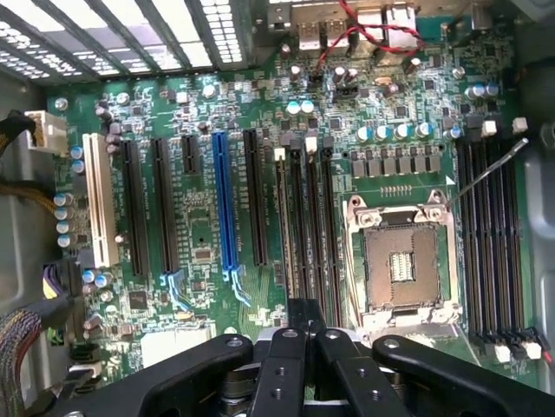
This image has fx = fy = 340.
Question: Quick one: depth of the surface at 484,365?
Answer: 23.7 centimetres.

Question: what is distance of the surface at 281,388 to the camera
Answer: 7.7 centimetres.

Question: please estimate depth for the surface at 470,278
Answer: 23.1 centimetres.

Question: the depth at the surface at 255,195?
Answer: 22.3 centimetres.

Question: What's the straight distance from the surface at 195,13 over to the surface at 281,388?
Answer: 16.0 centimetres.

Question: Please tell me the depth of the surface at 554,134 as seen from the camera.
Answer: 21.0 centimetres.

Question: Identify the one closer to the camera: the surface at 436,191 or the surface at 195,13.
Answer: The surface at 195,13.

